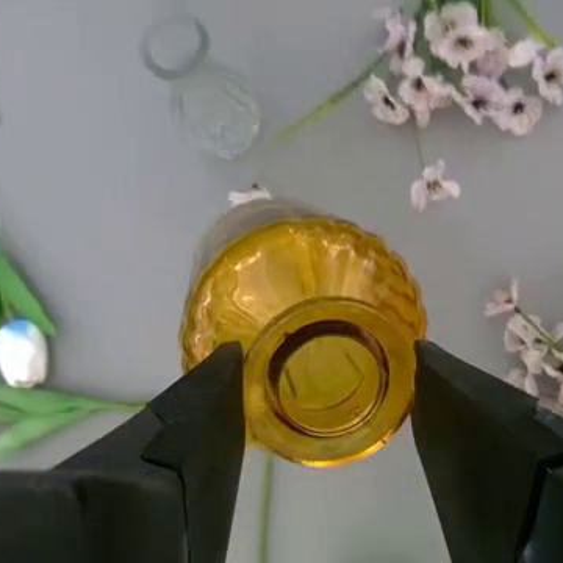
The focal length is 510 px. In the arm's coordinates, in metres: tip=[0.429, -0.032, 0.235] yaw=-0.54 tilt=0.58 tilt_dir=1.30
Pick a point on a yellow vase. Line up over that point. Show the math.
Yellow vase: at (302, 286)
Spot straight below the gripper: (327, 374)
Error right in the picture ≈ -0.004 m
Error up in the picture ≈ 0.019 m
Picture right, in the arm's axes = (cos(yaw), sin(yaw)) = (cos(-0.54), sin(-0.54)) = (0.858, -0.514)
Picture up, in the arm's axes = (-sin(yaw), cos(yaw)) = (0.514, 0.858)
Move = error right · picture right + error up · picture up = -0.004 · (0.858, -0.514) + 0.019 · (0.514, 0.858) = (0.006, 0.018) m
Goal = tip + move = (0.429, -0.032) + (0.006, 0.018) = (0.435, -0.014) m
Length of the move = √(0.006² + 0.018²) = 0.019 m
Lined up before the move (within 0.02 m)? 0.019 < 0.02, so yes
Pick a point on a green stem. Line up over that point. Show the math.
Green stem: at (549, 41)
Spot straight below the gripper: (327, 374)
Error right in the picture ≈ 0.136 m
Error up in the picture ≈ 0.225 m
Picture right, in the arm's axes = (cos(yaw), sin(yaw)) = (cos(-0.54), sin(-0.54)) = (0.858, -0.514)
Picture up, in the arm's axes = (-sin(yaw), cos(yaw)) = (0.514, 0.858)
Move = error right · picture right + error up · picture up = 0.136 · (0.858, -0.514) + 0.225 · (0.514, 0.858) = (0.232, 0.123) m
Goal = tip + move = (0.429, -0.032) + (0.232, 0.123) = (0.661, 0.091) m
Length of the move = √(0.232² + 0.123²) = 0.263 m
Lined up before the move (within 0.02 m)? 0.263 ≥ 0.02, so no
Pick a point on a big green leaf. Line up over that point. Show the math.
Big green leaf: at (17, 296)
Spot straight below the gripper: (327, 374)
Error right in the picture ≈ -0.247 m
Error up in the picture ≈ 0.068 m
Picture right, in the arm's axes = (cos(yaw), sin(yaw)) = (cos(-0.54), sin(-0.54)) = (0.858, -0.514)
Picture up, in the arm's axes = (-sin(yaw), cos(yaw)) = (0.514, 0.858)
Move = error right · picture right + error up · picture up = -0.247 · (0.858, -0.514) + 0.068 · (0.514, 0.858) = (-0.177, 0.185) m
Goal = tip + move = (0.429, -0.032) + (-0.177, 0.185) = (0.252, 0.153) m
Length of the move = √((-0.177)² + 0.185²) = 0.256 m
Lined up before the move (within 0.02 m)? 0.256 ≥ 0.02, so no
